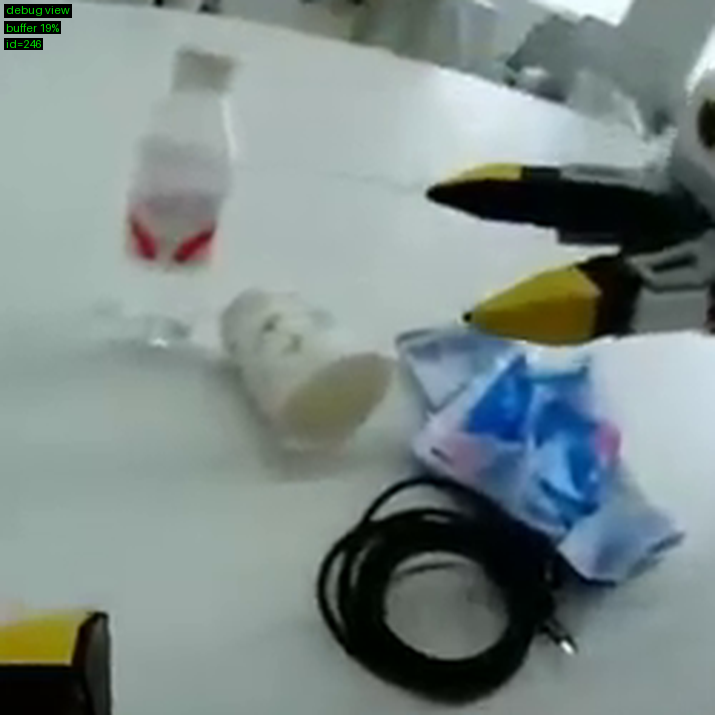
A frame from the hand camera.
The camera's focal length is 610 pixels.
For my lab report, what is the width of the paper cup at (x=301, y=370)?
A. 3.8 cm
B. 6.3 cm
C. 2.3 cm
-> B.
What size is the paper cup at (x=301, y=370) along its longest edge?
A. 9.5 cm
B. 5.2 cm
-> A.
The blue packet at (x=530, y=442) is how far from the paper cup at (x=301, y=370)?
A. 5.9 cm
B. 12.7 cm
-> B.
